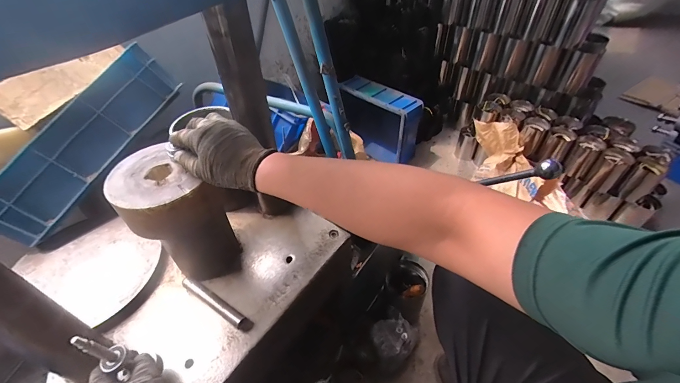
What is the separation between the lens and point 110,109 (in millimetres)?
644

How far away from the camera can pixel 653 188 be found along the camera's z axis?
1.079 m

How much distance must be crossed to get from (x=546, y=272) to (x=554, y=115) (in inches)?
49.87

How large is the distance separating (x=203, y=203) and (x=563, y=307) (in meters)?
0.436

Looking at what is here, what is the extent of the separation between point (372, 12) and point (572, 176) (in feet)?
3.528

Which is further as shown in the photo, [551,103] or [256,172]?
[551,103]

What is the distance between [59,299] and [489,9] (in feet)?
5.372

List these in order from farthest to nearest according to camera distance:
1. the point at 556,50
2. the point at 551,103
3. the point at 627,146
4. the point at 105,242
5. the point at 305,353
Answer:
the point at 551,103 → the point at 556,50 → the point at 627,146 → the point at 305,353 → the point at 105,242

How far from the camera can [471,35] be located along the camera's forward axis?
1425 mm

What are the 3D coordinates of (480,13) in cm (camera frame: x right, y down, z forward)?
(59.1, -75.0, 135.9)

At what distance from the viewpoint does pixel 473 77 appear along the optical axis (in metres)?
1.486

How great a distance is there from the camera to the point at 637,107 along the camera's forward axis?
1737mm

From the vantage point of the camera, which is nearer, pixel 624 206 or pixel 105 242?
pixel 105 242

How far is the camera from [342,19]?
1.492 meters

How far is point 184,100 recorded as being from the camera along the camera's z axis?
100.4 cm

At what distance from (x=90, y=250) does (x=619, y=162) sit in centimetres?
148.9

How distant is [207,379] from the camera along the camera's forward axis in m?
0.475

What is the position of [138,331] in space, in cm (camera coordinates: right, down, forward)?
(-32.9, 22.9, 52.8)

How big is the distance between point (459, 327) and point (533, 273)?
33.8 cm

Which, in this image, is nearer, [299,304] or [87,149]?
[87,149]

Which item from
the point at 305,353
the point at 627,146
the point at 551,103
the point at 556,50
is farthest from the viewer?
the point at 551,103

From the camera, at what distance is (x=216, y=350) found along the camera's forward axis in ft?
1.647

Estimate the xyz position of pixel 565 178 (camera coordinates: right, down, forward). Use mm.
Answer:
(845, -49, 1209)
